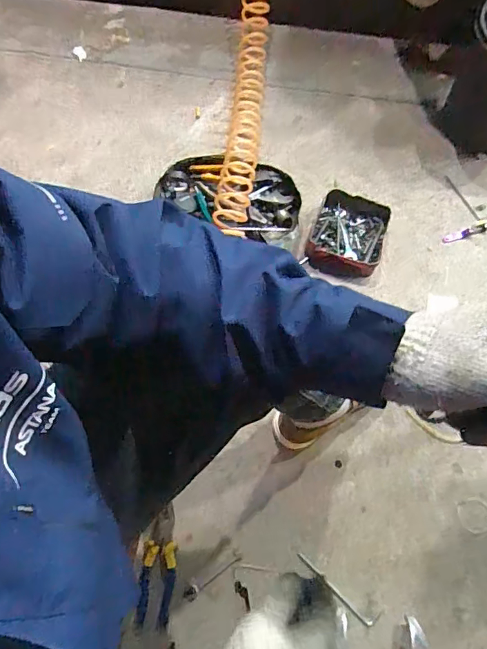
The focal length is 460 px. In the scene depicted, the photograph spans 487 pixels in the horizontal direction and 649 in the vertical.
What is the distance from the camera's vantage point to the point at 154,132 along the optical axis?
1.146 metres

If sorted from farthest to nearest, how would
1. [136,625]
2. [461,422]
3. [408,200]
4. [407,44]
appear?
1. [407,44]
2. [408,200]
3. [136,625]
4. [461,422]

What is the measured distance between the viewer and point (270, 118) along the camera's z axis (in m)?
1.093

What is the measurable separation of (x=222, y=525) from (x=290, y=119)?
2.961ft

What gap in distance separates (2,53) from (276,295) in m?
1.277

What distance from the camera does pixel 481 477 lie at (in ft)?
2.757

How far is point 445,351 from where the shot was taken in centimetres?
26.4

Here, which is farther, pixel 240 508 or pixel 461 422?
pixel 240 508

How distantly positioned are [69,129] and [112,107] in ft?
0.393

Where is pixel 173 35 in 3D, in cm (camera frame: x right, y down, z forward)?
(-18.3, -75.5, 120.1)

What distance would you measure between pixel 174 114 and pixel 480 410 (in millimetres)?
1089

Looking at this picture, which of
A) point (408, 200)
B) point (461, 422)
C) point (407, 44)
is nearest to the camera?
point (461, 422)

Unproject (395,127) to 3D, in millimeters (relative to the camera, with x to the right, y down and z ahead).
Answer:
(369, -479, 1116)

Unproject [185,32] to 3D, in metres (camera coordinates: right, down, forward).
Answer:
(-0.152, -0.761, 1.200)

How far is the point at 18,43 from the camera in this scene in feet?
3.970

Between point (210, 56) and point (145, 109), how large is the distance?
21.9 centimetres

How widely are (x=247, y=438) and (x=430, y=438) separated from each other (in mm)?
343

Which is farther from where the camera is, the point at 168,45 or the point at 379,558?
the point at 168,45

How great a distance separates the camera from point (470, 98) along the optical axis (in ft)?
3.493

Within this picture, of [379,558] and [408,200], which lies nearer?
[379,558]

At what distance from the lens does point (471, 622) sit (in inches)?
30.77

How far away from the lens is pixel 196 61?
1182mm

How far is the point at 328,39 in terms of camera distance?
3.973ft
